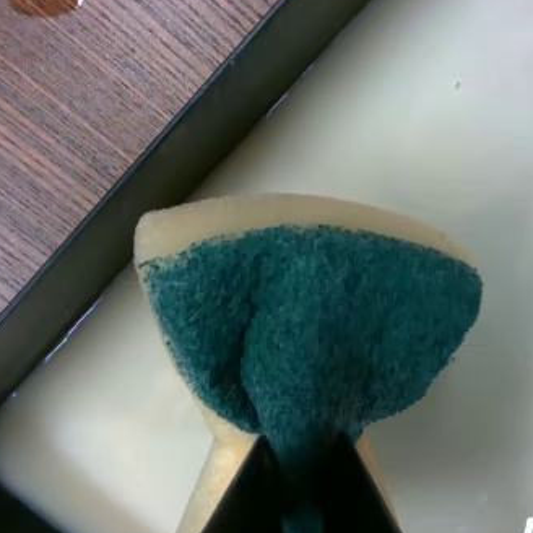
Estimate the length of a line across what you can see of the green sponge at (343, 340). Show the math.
True span ≈ 5.1 cm
Edges: (216, 413), (472, 267)
Span in the image = √((472 - 216)² + (413 - 267)²) = 295 px
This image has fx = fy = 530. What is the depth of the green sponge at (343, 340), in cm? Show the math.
Depth = focal length × true span / span in the image = 530 × 5.1 / 295 = 9.2 cm
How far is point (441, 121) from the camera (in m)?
0.140
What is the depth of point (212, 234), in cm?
8.5
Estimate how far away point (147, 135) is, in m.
0.143
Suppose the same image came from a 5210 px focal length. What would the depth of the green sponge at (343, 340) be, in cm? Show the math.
Depth = focal length × true span / span in the image = 5210 × 5.1 / 295 = 90.1 cm
